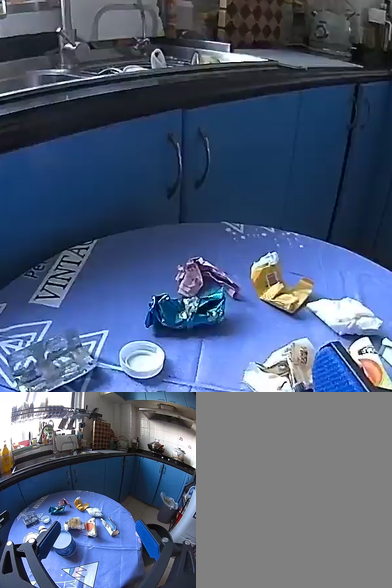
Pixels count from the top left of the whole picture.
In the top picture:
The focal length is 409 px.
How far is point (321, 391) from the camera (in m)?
0.104
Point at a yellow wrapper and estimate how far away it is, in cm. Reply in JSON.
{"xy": [280, 292], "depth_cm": 43.6}
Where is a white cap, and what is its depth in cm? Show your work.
Location: (141, 360)
Endpoints: (119, 360), (164, 360)
Apparent size = 164 - 119 = 45 px
Real size ~ 4.2 cm
Distance = focal length * real size / apparent size = 409 * 4.2 / 45 = 38.2 cm
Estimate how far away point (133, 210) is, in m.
0.619
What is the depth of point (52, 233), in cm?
53.5
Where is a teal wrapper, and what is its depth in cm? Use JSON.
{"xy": [187, 312], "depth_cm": 39.4}
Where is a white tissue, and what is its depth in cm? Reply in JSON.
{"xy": [345, 315], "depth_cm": 38.4}
